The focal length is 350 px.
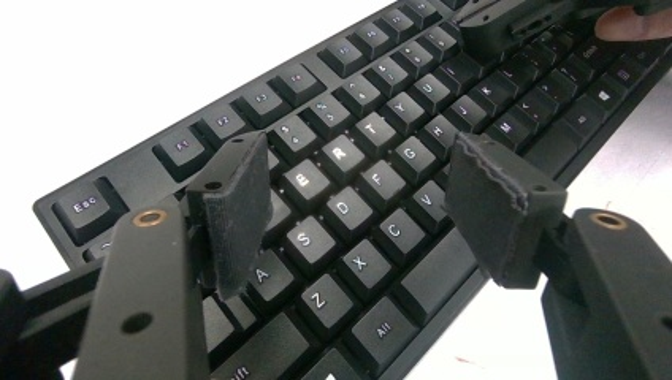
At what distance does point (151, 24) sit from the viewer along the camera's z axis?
0.600ft

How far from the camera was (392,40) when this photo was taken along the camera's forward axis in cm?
17.1

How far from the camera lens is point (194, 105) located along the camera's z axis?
0.163 meters

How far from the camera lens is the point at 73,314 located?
0.206 ft

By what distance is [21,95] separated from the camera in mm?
154

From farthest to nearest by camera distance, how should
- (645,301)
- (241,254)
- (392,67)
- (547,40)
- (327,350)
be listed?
(547,40), (392,67), (327,350), (241,254), (645,301)

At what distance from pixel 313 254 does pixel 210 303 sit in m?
0.036

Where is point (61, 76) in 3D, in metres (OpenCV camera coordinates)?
(-0.130, -0.054, 0.161)

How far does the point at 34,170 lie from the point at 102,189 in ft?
0.149

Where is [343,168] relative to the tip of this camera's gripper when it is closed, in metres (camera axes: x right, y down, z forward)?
(-0.002, -0.004, 0.027)

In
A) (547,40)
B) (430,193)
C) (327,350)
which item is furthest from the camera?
(547,40)

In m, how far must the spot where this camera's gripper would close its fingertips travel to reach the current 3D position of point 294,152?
0.036

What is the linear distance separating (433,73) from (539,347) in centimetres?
12.7

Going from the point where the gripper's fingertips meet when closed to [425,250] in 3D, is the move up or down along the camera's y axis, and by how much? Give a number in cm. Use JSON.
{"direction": "down", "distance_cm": 2.8}

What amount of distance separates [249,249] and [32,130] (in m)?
0.128

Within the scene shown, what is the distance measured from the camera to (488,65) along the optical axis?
173mm

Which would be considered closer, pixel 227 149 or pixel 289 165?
pixel 227 149

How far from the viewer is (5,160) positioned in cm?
14.0

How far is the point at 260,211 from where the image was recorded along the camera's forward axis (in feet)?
0.328

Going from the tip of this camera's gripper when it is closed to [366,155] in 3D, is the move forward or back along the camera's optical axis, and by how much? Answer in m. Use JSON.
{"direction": "forward", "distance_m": 0.035}

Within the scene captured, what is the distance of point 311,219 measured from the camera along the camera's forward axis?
12.5 cm

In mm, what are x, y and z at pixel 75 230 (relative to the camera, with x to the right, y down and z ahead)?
(-87, 13, 113)

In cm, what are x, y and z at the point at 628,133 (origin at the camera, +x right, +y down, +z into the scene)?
(16.3, -3.2, 19.1)

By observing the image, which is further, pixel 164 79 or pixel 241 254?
pixel 164 79

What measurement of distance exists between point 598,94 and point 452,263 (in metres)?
0.127

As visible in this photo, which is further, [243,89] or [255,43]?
[255,43]

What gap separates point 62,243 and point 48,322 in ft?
0.219
